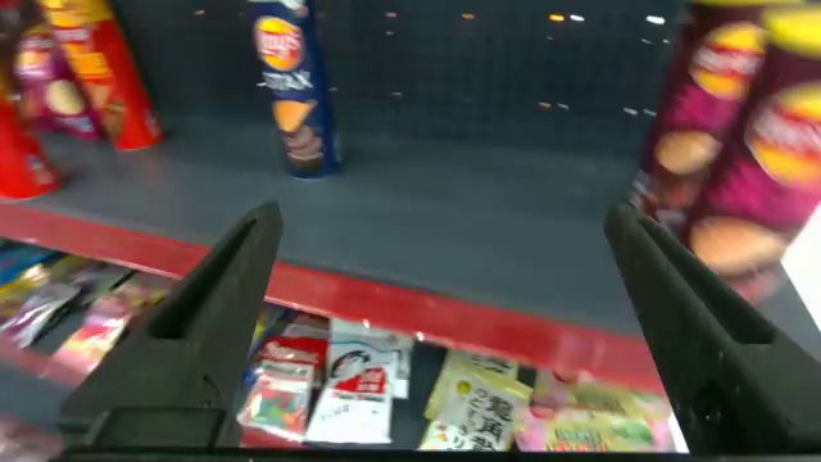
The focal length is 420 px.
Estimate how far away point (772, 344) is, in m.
0.077
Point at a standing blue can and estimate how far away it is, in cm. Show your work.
Location: (295, 89)
Edge pixels: (271, 90), (326, 81)
Apparent span = √((326 − 271)² + (90 − 81)²) = 56 px
Physical span ≈ 6.0 cm
Distance from the camera = focal length × physical span ÷ apparent span = 420 × 6.0 ÷ 56 = 45.0 cm
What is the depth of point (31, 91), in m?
0.659
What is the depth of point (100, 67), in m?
0.545
